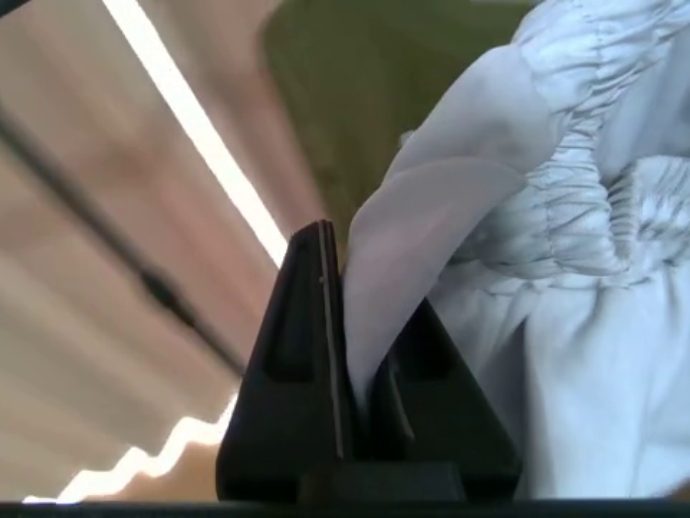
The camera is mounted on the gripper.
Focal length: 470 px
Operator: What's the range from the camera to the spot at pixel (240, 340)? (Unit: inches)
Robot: Depth: 38.2 inches.
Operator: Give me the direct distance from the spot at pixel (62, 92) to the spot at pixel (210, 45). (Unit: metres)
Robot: Estimated: 0.188 metres.
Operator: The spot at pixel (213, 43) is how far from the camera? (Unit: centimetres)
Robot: 55.9 centimetres or so.
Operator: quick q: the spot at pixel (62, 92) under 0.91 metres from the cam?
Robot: yep
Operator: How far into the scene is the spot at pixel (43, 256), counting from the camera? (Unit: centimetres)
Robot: Roughly 66.4 centimetres from the viewpoint.
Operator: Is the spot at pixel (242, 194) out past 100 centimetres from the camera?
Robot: nope
